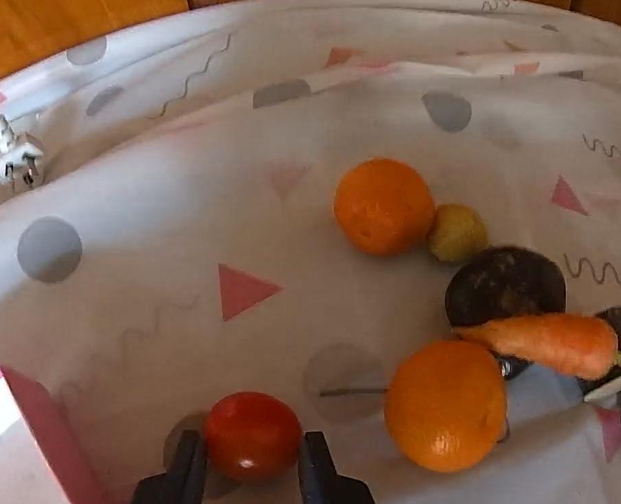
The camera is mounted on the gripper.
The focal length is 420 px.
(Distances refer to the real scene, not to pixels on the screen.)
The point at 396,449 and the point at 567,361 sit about 0.066 m from each other.
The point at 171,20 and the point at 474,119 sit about 0.212 m from each other.
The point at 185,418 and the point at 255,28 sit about 0.250 m from each other.
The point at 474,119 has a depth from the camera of 0.227 m.
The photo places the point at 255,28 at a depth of 0.260 m.
